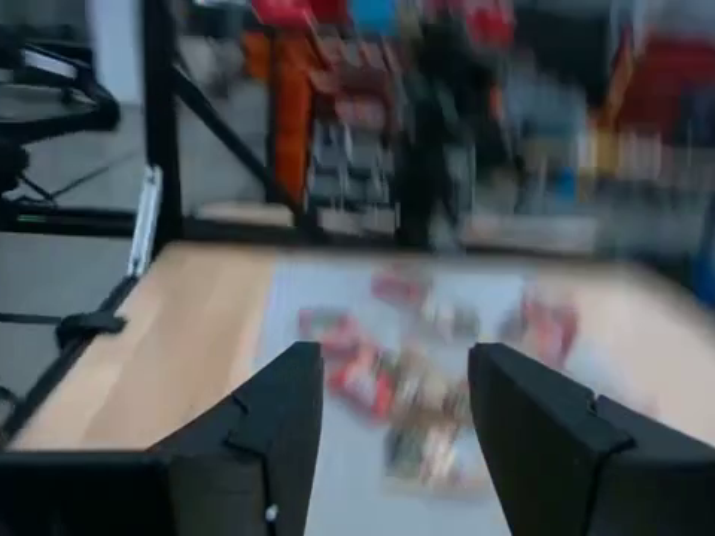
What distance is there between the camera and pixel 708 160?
2868 mm

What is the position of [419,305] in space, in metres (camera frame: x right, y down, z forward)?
(0.076, 0.047, 0.598)

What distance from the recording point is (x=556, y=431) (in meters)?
0.068

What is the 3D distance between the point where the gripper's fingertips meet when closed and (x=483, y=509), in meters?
0.283

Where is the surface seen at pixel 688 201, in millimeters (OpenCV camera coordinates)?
(2097, -420, 3052)

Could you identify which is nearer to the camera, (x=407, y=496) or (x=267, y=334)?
(x=407, y=496)

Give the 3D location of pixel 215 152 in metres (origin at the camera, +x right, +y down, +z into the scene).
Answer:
(-0.200, -0.162, 0.671)

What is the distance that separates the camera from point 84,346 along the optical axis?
459mm

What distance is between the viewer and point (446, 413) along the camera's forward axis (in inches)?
15.86

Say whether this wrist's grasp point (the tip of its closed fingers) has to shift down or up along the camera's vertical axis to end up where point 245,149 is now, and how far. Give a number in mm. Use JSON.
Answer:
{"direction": "up", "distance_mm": 172}

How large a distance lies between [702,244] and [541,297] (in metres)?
2.891

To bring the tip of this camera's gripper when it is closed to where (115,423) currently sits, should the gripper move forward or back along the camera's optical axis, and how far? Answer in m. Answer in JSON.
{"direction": "forward", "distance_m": 0.260}

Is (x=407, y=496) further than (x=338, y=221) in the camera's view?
No

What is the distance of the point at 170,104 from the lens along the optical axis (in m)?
0.603

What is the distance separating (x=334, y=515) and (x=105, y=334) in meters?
0.306

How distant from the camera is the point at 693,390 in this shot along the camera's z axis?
505mm

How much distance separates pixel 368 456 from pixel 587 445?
0.330m

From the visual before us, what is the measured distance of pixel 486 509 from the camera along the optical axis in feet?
1.100

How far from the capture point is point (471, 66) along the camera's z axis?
554 millimetres

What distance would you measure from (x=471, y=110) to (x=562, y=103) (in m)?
1.872

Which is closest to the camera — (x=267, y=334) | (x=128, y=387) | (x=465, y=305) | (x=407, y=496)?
(x=407, y=496)

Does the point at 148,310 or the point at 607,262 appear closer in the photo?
the point at 148,310

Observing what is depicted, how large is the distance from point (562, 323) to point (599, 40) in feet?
8.926

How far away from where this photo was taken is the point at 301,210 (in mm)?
682

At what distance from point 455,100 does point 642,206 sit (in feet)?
10.446

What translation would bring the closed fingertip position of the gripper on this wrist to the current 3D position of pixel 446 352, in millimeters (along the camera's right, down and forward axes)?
(84, 70, 399)

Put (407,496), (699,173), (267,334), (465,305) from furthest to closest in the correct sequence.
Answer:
(699,173) > (465,305) > (267,334) > (407,496)
